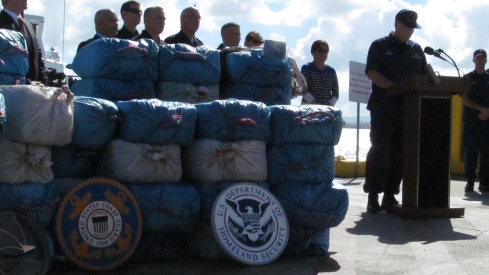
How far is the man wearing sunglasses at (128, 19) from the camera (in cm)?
698.8
